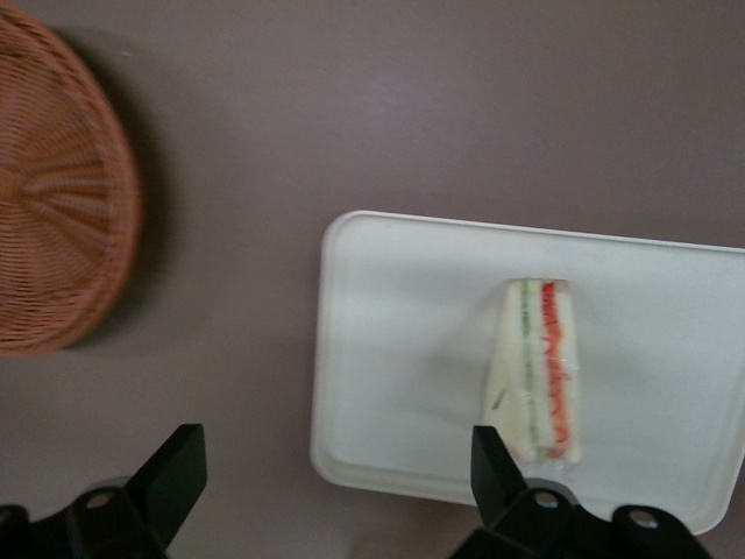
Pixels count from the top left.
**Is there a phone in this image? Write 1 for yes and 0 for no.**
0

**In the left-right direction, how far is the sandwich @ (540,374) from the fingers, in centimeters? Round it. Don't use digits.**
right: thirteen centimetres

**how far the cream tray @ (409,349) from gripper fingers
Give it in centimeters. Round it. Don't use digits.**
twenty-four centimetres

